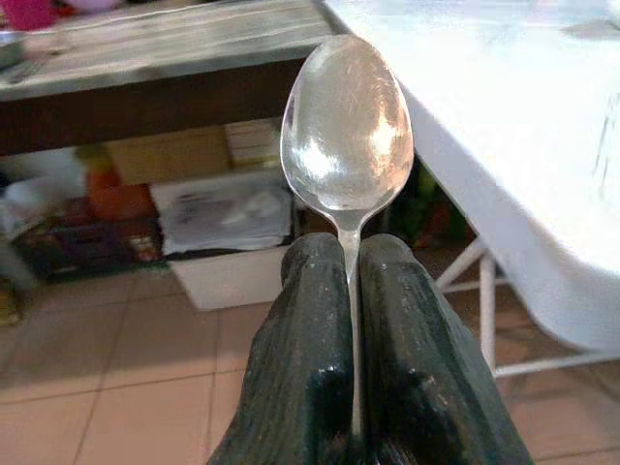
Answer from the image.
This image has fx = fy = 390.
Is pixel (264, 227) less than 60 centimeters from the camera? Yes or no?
no

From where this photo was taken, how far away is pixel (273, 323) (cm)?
about 6.8 centimeters

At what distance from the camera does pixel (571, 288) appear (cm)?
about 16.8 centimeters

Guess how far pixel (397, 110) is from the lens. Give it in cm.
about 12.2 centimeters

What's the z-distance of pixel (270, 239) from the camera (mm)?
about 935 millimeters

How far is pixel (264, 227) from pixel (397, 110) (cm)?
about 83.7 centimeters

